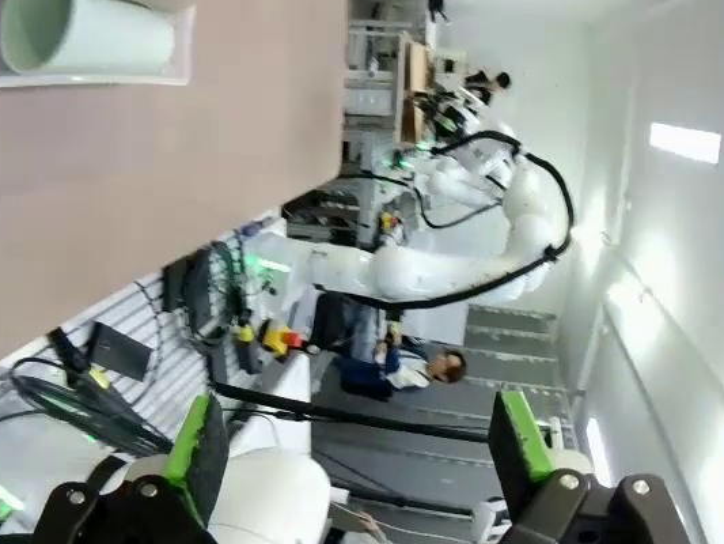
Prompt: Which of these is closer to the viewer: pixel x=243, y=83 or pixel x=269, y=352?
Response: Of pixel x=243, y=83 and pixel x=269, y=352, the lower depth value goes to pixel x=243, y=83.

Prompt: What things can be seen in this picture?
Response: Robot arms, gripper fingers, cables, a tabletop, a pale green cup, people, lights

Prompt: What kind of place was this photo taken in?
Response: It looks like an indoor robotics workspace with white walls and several robot arms.

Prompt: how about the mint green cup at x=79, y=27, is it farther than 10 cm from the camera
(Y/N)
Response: Y

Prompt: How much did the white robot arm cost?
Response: Can't tell from the photo

